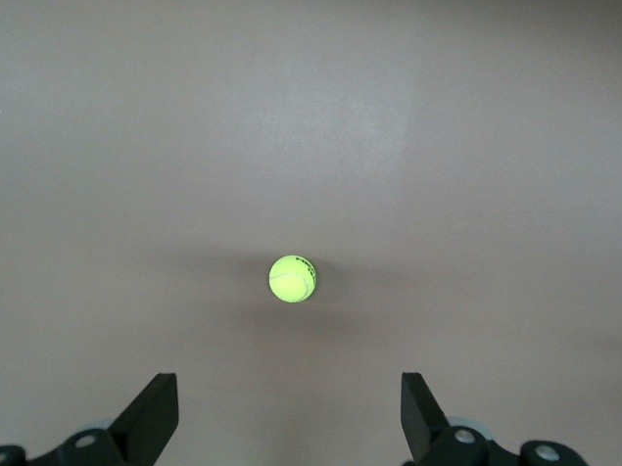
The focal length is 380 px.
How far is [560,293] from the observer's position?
56.4cm

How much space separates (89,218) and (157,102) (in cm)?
19.8

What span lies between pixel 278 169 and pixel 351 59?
17.9 centimetres

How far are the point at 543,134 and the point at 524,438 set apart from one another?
47.7 centimetres

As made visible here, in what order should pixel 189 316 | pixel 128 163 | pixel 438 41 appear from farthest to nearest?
pixel 189 316
pixel 128 163
pixel 438 41

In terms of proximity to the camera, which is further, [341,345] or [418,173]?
[341,345]

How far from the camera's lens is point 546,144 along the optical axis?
0.529 m

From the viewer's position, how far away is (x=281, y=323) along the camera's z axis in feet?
1.898

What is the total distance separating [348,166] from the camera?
0.539 metres

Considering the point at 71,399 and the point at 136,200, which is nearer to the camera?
the point at 136,200

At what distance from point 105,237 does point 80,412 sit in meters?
0.296

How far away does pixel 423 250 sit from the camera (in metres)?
0.556

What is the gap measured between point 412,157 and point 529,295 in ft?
0.903

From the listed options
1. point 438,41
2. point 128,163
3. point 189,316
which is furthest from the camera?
point 189,316

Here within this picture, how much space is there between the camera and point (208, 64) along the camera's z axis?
20.42 inches

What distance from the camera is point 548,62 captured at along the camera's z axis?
0.511 m

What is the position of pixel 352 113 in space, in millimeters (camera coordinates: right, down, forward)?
(57, -166, 526)

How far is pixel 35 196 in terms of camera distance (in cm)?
55.3

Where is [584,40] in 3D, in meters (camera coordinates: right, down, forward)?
(0.368, -0.259, 0.506)

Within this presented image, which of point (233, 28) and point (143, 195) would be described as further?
point (143, 195)

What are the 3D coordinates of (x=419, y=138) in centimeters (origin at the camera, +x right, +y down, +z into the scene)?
(15.2, -13.2, 53.1)

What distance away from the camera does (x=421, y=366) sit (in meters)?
0.584

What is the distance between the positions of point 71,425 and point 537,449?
73.0 centimetres
